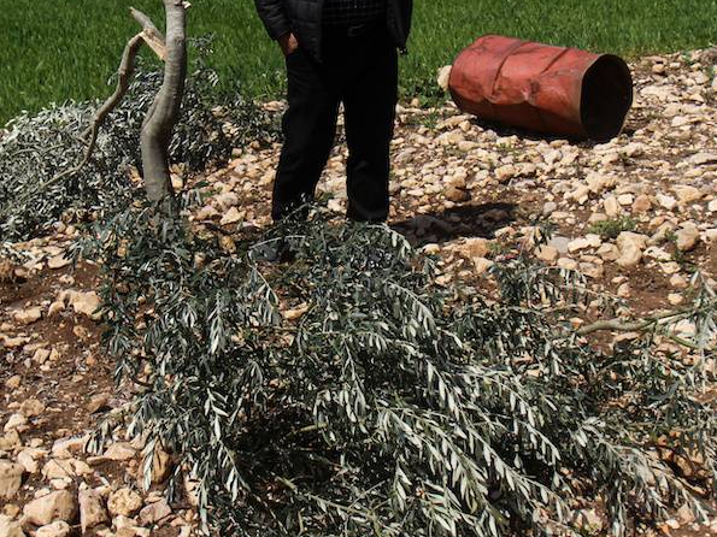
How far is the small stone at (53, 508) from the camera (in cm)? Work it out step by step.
Opposite edges: (22, 511), (76, 504)
True span ≈ 16.3 cm
Apparent span = √((76 − 22)² + (511 − 504)²) = 54 px
Focal length ≈ 1060 px
Depth = focal length × true span / apparent span = 1060 × 16.3 / 54 = 320.0 cm
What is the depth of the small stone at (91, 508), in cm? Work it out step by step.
Opposite edges: (83, 486), (83, 530)
True span ≈ 13.5 cm
Apparent span = 530 − 486 = 44 px
Depth = focal length × true span / apparent span = 1060 × 13.5 / 44 = 325.2 cm
